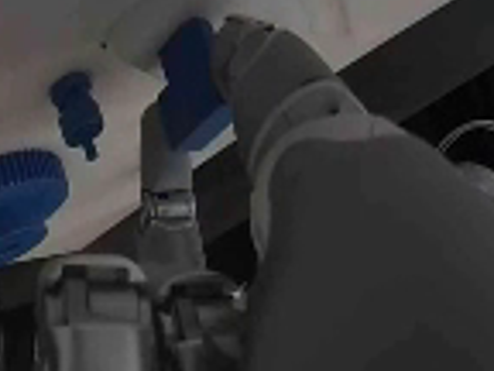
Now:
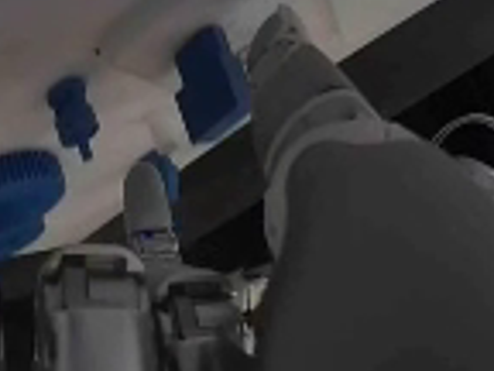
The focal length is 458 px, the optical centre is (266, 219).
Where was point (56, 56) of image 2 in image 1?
[60, 52]
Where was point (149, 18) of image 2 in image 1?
[160, 9]
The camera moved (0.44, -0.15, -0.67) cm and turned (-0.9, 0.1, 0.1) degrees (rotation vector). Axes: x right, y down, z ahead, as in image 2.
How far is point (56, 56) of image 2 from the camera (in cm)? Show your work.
In image 1: (60, 52)
Lens distortion: too large to triangulate
Estimated depth ≈ 12.2 cm
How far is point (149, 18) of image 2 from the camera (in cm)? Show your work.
In image 1: (160, 9)
Lens distortion: too large to triangulate
Estimated depth ≈ 12.1 cm
